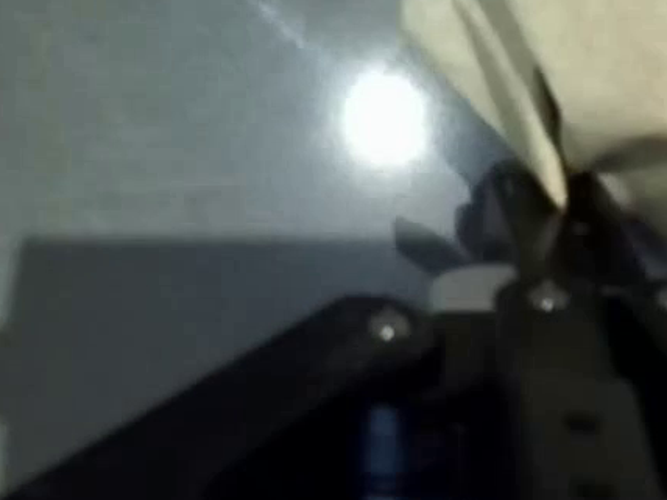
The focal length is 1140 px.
What depth does the camera see point (231, 16) at? Roughly is fine. Reply in plain English.
Roughly 0.23 m.
Compute the depth of point (91, 153) in camera coordinates. Roughly is fine. Reply in plain English.
It's about 0.22 m away.
how far away is point (550, 30) from the camera in this shot
Roughly is fine. Reply in plain English.
It's 0.15 m away.
